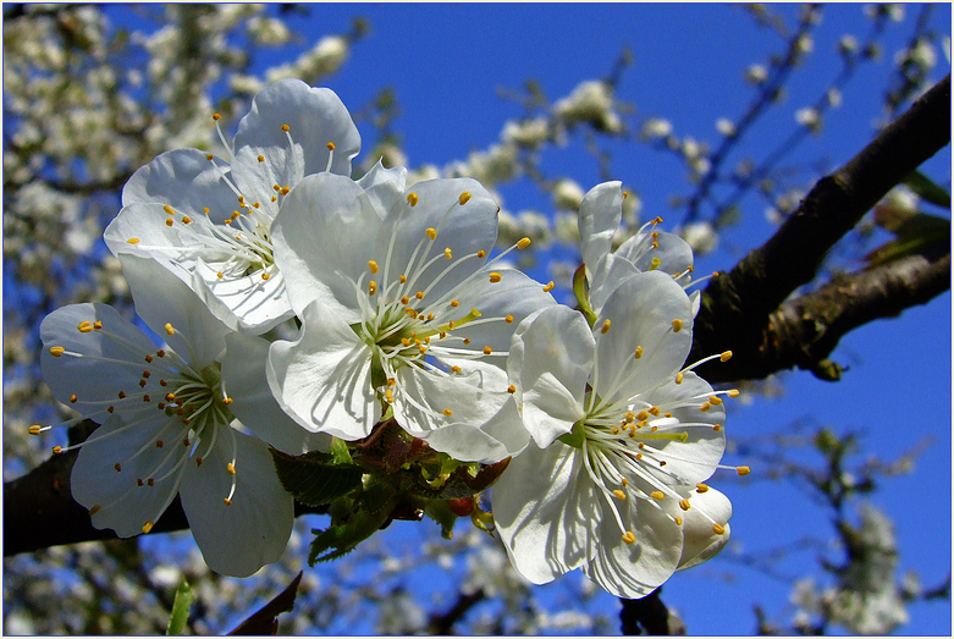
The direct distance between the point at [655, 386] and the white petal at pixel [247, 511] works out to 50 mm.
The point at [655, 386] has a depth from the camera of 108 mm.
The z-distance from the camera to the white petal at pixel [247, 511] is 105 mm.
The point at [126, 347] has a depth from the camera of 109 mm.
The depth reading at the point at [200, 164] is 121 mm.
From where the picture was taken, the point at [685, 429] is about 112 mm away.
